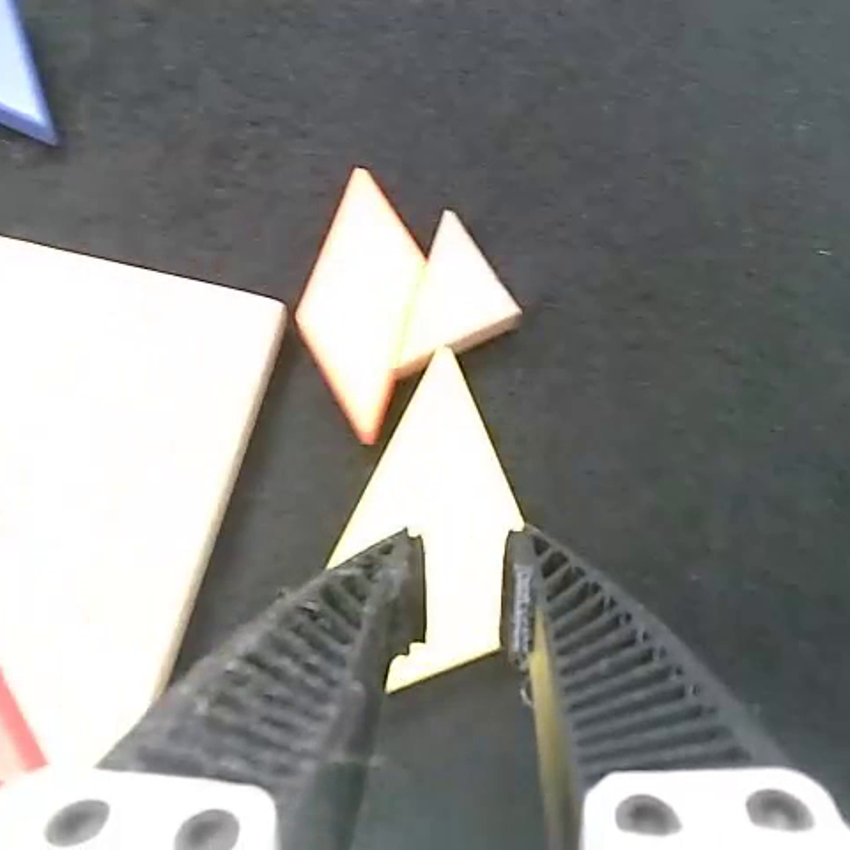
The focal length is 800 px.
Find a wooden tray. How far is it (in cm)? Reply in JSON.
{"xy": [64, 445], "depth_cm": 17.1}
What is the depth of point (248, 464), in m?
0.18
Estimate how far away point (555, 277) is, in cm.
20.1
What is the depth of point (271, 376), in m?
0.18
